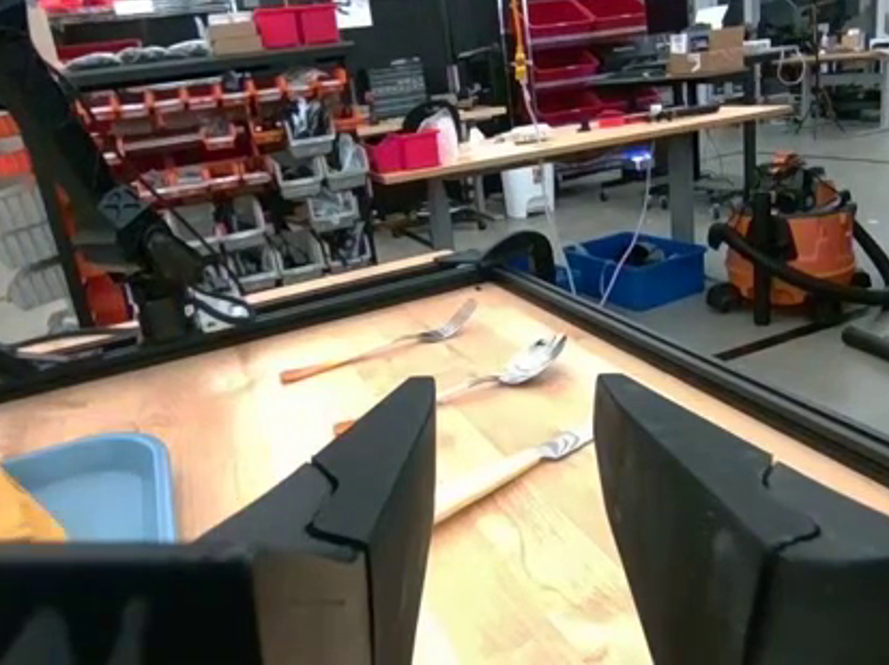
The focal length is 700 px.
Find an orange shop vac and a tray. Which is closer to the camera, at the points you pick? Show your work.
Orange shop vac: at (793, 228), depth ≈ 239.5 cm
Tray: at (95, 479), depth ≈ 50.0 cm
Compare the depths: 50.0 < 239.5
Closer to the camera: tray
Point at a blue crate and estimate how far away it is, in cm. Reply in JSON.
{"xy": [649, 286], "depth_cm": 288.3}
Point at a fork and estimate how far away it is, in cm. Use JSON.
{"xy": [439, 333], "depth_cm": 68.6}
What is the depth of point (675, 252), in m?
2.968
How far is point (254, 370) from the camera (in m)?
0.668
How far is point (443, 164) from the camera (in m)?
2.429
